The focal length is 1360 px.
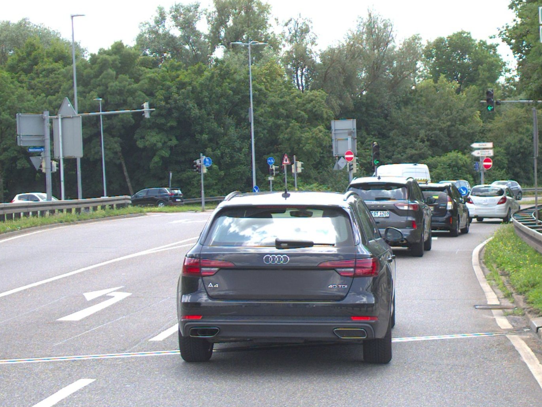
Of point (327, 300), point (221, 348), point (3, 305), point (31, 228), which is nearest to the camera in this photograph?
point (327, 300)

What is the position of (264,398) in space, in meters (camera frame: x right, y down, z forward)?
(-0.05, 1.37, 9.57)

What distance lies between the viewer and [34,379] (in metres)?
10.7

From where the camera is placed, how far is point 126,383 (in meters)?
10.4

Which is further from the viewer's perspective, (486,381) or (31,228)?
(31,228)

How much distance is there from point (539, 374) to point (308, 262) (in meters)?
2.14

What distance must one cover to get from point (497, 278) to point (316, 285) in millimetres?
11970

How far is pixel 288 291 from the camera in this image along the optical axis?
10330 mm

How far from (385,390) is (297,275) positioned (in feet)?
3.59

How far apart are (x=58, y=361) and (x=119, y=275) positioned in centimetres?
1078

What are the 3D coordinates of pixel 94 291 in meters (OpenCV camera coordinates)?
(-2.49, 1.24, 19.16)

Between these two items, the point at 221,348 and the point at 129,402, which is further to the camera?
the point at 221,348

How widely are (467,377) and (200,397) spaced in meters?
2.25

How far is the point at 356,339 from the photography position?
10.2m

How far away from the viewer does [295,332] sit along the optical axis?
10167 millimetres

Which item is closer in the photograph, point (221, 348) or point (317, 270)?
point (317, 270)

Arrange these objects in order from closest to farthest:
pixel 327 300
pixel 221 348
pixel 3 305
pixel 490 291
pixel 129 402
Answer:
pixel 129 402
pixel 327 300
pixel 221 348
pixel 3 305
pixel 490 291

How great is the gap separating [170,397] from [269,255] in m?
1.33

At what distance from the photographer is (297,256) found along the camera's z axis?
33.8 ft

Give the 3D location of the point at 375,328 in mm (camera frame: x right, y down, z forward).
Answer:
(795, 942, 10305)

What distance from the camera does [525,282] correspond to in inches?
730

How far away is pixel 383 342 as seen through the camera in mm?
10295

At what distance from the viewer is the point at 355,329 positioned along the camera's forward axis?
33.5 ft
